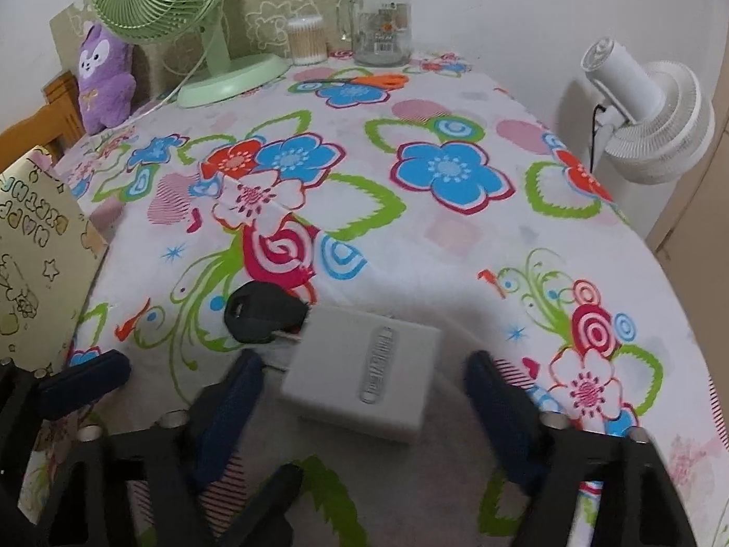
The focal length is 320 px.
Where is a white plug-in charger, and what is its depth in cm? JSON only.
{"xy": [359, 371], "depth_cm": 10.1}
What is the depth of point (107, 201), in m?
0.220
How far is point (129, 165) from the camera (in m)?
0.255
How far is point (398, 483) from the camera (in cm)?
9.3
